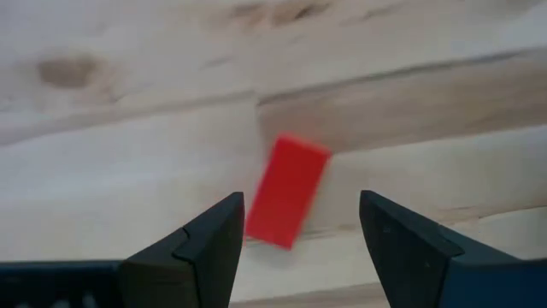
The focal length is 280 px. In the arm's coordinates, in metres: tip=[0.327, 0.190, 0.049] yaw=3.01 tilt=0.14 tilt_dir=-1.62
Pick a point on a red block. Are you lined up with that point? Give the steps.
Red block: at (286, 190)
Spot straight below the gripper: (299, 173)
Offset right in the picture ≈ -0.007 m
Offset up in the picture ≈ -0.010 m
Picture right, in the arm's axes = (cos(yaw), sin(yaw)) = (cos(3.01), sin(3.01)) = (-0.991, 0.131)
Picture up, in the arm's axes = (-sin(yaw), cos(yaw)) = (-0.131, -0.991)
Move = offset right × picture right + offset up × picture up = -0.007 × (-0.991, 0.131) + (-0.010) × (-0.131, -0.991) = (0.008, 0.009) m
Target = tip + move = (0.327, 0.190) + (0.008, 0.009) = (0.335, 0.199) m
Length of the move = √(0.008² + 0.009²) = 0.012 m
Lined up (within 0.02 m)? 0.012 < 0.02, so yes
